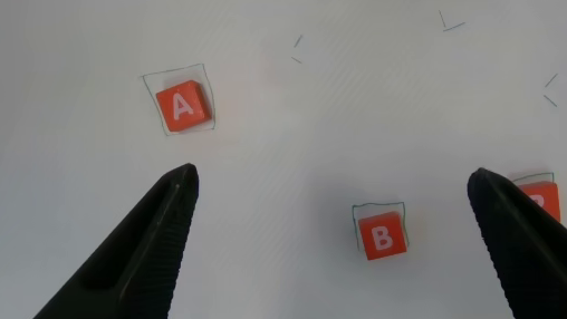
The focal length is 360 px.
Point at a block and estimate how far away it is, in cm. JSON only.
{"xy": [380, 226], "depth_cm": 26.5}
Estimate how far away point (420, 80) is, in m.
0.26
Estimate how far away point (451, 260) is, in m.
0.28
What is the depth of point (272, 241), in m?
0.29
